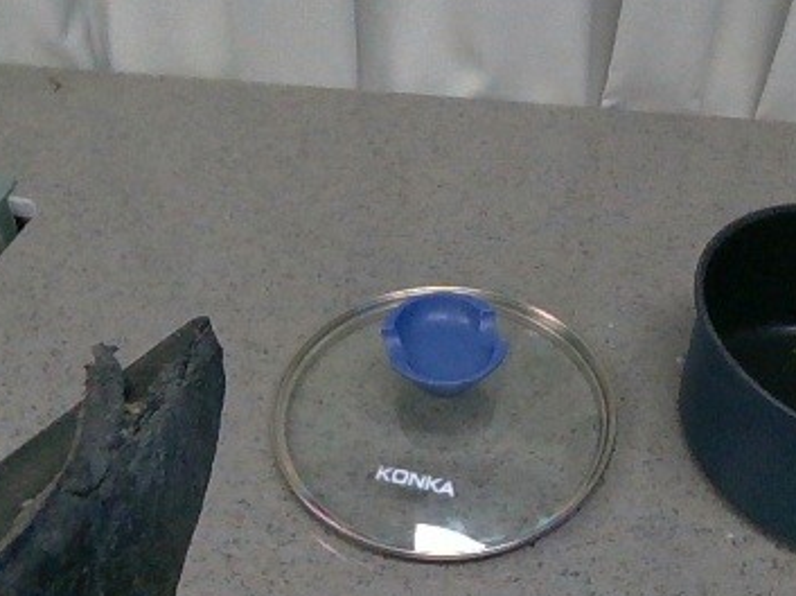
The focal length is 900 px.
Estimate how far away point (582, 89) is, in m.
0.720
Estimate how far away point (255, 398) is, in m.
0.456
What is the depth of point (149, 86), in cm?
71.4
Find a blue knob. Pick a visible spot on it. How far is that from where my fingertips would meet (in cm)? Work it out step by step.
Where the fingertips would meet: at (599, 351), depth ≈ 10.2 cm
Blue knob: at (443, 337), depth ≈ 43.3 cm
Ahead = object depth − fingertip depth = 43.3 − 10.2 = 33.1 cm
Right of the fingertips ≈ -4.2 cm
Down from the fingertips ≈ 5.3 cm
Straight-line distance = √(ahead² + right² + down²) = √(33.1² + (-4.2)² + 5.3²) = 33.8 cm
